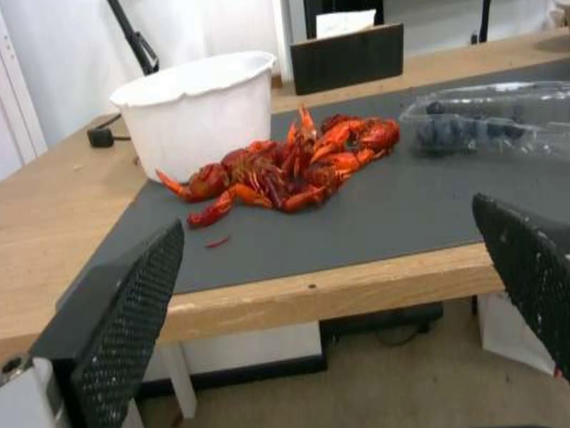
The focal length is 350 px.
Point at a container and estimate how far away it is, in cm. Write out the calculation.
Pixel: (188, 113)
Endpoints: (133, 143), (270, 77)
Span in the image = √((270 − 133)² + (143 − 77)²) = 152 px
Real span ≈ 18.9 cm
Distance from the camera = focal length × real span / span in the image = 350 × 18.9 / 152 = 43.5 cm
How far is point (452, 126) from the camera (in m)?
0.38
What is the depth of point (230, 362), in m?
1.17
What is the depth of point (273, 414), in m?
1.09
